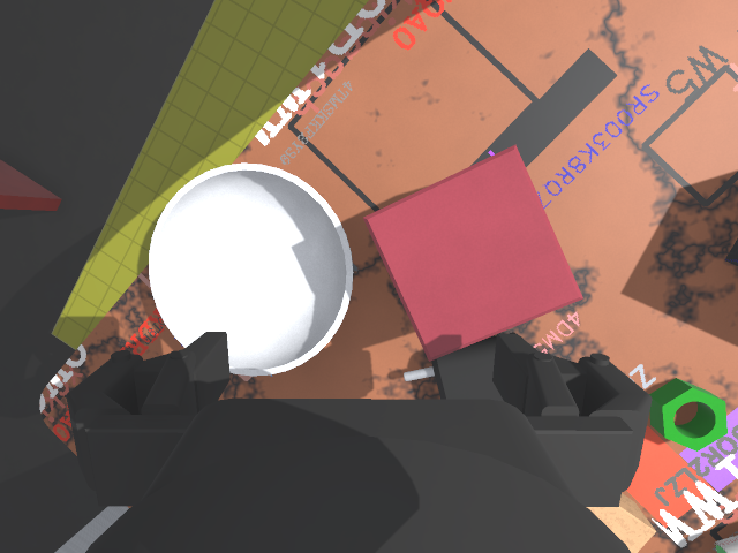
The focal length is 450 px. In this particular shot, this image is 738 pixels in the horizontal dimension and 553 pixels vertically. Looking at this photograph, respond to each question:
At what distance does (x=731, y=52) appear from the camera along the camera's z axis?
0.635 ft

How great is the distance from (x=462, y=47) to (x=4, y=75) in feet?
5.17

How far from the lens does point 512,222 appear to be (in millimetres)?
157

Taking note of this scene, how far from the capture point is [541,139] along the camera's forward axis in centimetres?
20.8

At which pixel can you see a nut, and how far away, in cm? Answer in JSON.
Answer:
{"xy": [695, 429], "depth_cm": 20.6}

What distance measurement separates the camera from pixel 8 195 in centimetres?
112.0

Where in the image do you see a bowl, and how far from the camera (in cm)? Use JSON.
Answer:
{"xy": [251, 266], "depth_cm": 22.9}

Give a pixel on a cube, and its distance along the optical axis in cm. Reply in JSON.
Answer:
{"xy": [473, 255], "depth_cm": 16.0}

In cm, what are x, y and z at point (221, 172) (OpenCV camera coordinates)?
(-6.5, -4.6, 19.9)

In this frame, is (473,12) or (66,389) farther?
(66,389)

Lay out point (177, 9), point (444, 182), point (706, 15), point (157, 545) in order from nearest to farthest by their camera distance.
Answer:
point (157, 545) → point (444, 182) → point (706, 15) → point (177, 9)

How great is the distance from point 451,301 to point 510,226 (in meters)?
0.03

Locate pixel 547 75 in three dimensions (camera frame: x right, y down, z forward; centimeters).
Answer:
(8.1, -9.1, 20.4)

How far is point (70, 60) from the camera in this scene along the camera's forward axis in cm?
123.6

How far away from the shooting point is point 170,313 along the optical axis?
212mm

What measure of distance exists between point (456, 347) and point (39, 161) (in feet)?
4.99

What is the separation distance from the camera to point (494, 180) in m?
0.16

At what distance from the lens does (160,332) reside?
9.62 inches

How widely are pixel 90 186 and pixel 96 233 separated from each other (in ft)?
0.44

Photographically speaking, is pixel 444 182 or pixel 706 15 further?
pixel 706 15
